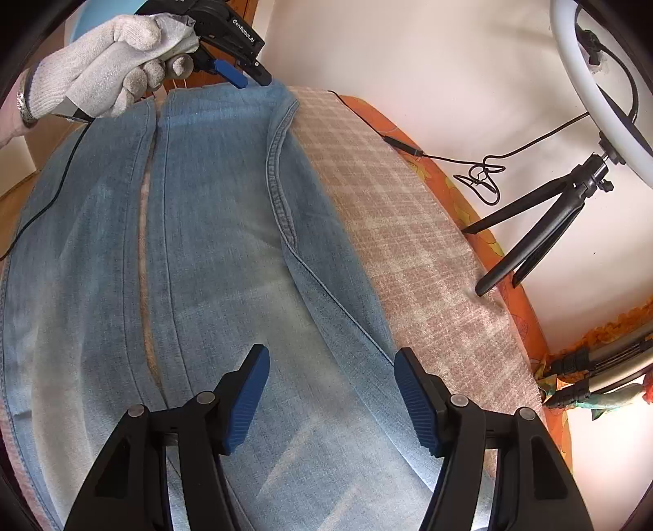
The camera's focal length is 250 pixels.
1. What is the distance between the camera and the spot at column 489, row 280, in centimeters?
22.5 cm.
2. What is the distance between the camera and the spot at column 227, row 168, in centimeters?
21.7 cm.
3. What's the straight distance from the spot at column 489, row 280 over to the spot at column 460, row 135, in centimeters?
24.7 cm.
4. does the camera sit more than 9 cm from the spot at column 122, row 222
Yes.
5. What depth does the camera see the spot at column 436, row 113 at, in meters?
0.329 m.
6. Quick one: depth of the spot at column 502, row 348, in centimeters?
20.9 cm.
